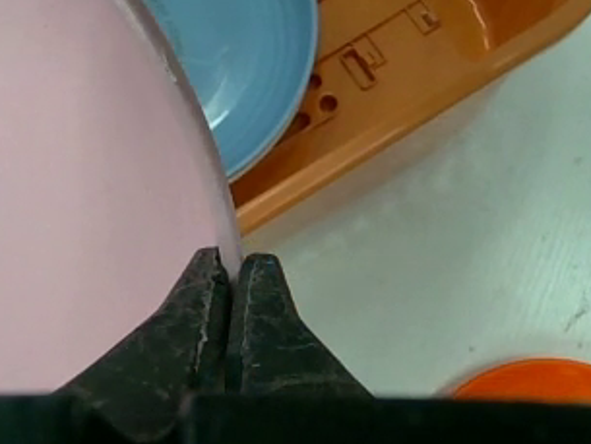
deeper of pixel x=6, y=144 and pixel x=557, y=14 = Pixel x=557, y=14
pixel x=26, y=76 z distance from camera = 148 millimeters
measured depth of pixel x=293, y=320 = 106 millimeters
